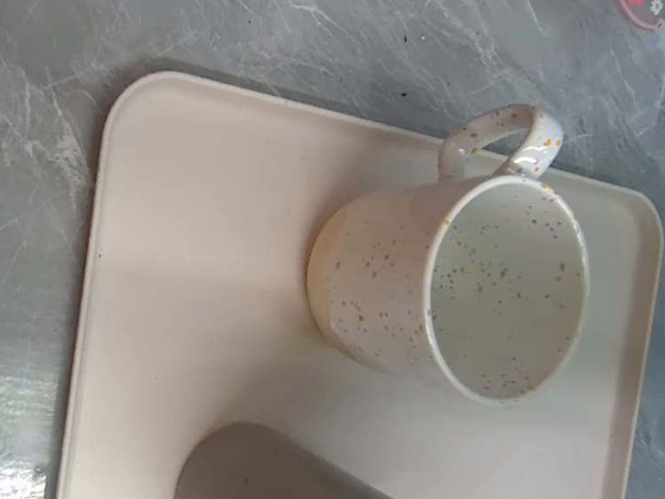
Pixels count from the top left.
Question: what's the real distance the point at [36, 30] to the point at [221, 369]
Answer: 0.180 metres

Question: What depth would a depth sensor at the camera report for the point at [36, 30]?
Answer: 0.250 metres

Question: In three-dimensional space, how far apart are the point at [177, 81] and the point at [461, 80]?
Answer: 0.185 metres

Question: The point at [454, 481] is how far from the camera?
Answer: 0.400 metres

Question: Which is at less depth: the point at [535, 250] or the point at [461, 80]?
Answer: the point at [535, 250]

Question: which is deeper the point at [177, 81] or the point at [657, 350]
Answer: the point at [657, 350]

